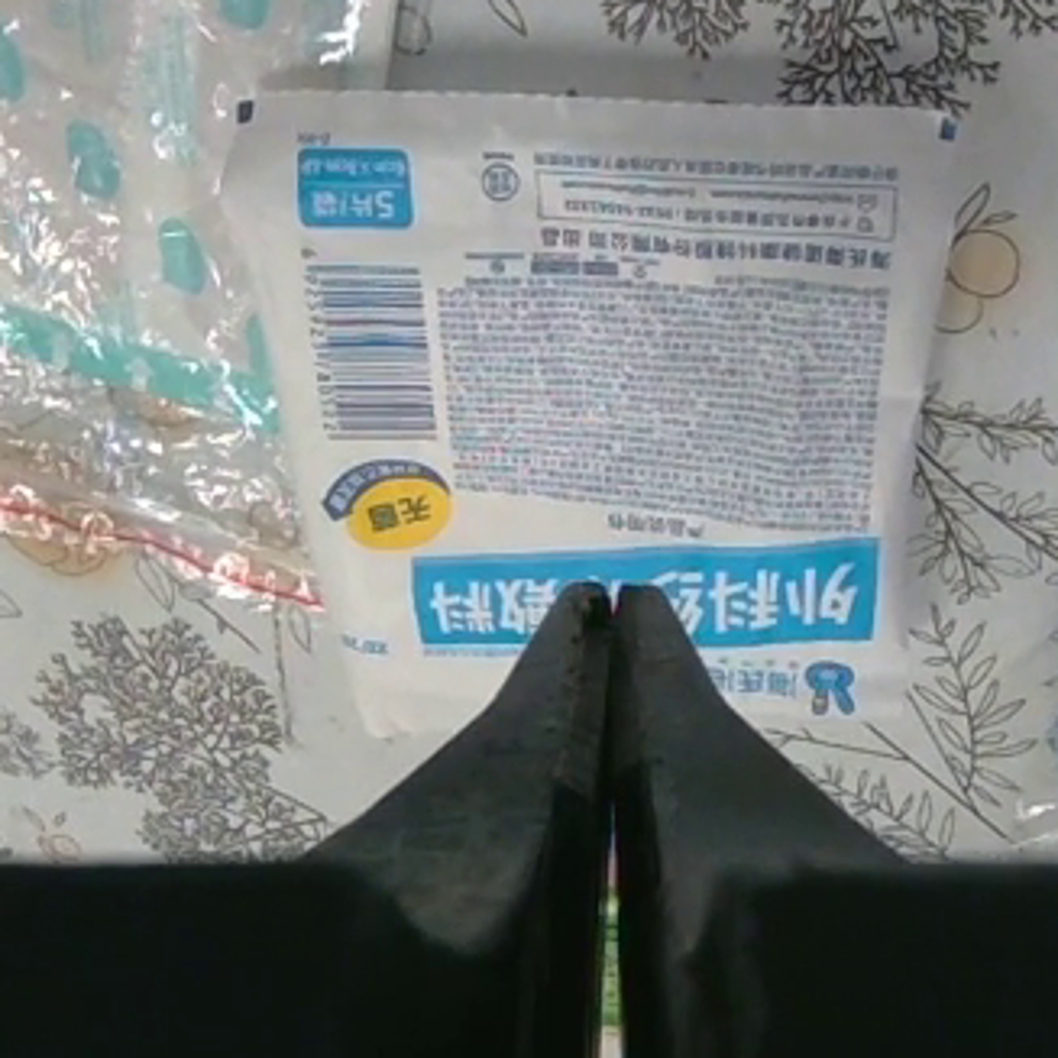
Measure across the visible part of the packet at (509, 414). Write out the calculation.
Real span ≈ 9.2 cm
Endpoints: (283, 414), (917, 414)
Span in the image = 917 - 283 = 634 px
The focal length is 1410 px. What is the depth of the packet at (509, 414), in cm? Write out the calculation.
Distance = focal length × real span / span in the image = 1410 × 9.2 / 634 = 20.5 cm
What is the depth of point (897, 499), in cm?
19.5
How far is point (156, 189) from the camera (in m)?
0.212
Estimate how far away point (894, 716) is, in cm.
23.4
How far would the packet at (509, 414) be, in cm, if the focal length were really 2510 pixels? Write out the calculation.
Distance = focal length × real span / span in the image = 2510 × 9.2 / 634 = 36.4 cm
